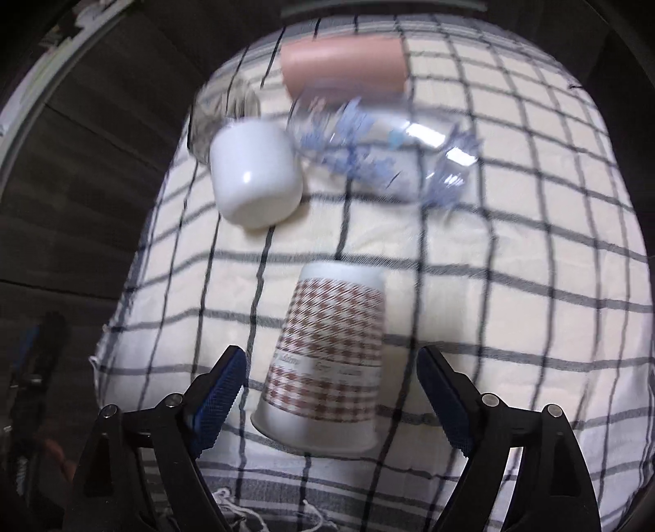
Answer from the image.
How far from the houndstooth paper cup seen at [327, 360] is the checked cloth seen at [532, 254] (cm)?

16.5 cm

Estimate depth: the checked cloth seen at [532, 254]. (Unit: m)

0.144 m

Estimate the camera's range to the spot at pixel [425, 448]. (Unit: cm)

14.4 cm

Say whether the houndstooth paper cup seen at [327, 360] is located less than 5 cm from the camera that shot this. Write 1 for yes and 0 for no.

0

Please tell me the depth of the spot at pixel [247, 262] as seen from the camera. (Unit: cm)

20.0 cm

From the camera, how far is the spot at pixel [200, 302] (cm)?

20.8 cm

